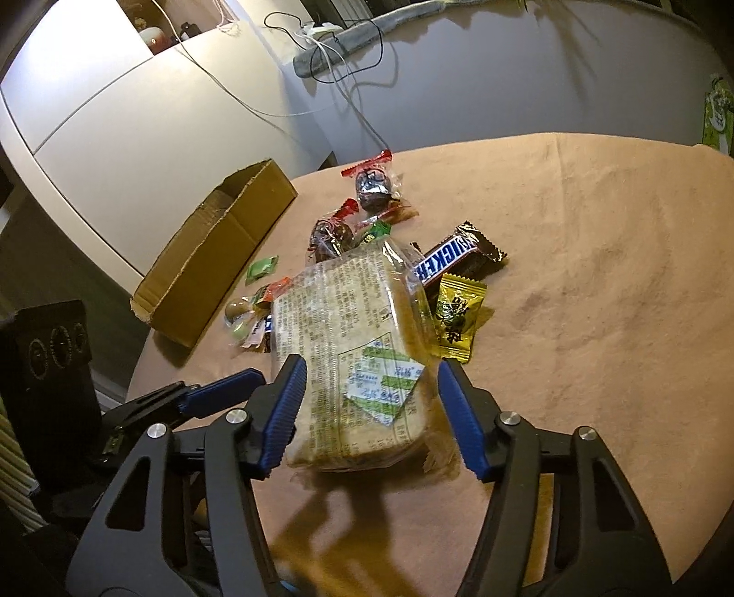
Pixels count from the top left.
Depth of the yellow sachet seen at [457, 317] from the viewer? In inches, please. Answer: 5.7
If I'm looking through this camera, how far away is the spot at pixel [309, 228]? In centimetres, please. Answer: 29.3
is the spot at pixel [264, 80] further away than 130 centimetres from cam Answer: no
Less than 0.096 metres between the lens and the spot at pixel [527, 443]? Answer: yes
